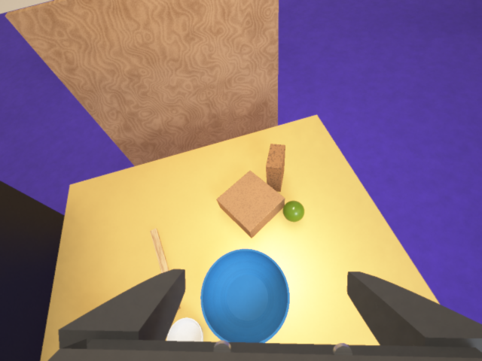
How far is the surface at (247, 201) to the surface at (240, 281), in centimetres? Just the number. 14
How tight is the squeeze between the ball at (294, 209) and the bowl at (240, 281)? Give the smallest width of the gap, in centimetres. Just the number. 8
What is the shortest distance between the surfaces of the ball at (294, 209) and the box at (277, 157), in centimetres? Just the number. 4
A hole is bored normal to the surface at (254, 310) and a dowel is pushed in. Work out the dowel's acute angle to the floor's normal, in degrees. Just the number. 0
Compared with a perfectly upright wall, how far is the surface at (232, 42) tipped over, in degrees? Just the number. 0
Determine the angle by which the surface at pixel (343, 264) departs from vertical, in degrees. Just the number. 90
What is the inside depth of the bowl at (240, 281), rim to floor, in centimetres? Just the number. 4
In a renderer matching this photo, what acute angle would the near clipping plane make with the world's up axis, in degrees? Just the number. 57
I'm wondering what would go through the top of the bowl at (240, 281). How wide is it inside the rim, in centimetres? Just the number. 13
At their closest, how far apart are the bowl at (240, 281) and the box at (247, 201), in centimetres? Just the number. 3
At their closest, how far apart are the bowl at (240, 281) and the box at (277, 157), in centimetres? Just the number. 14
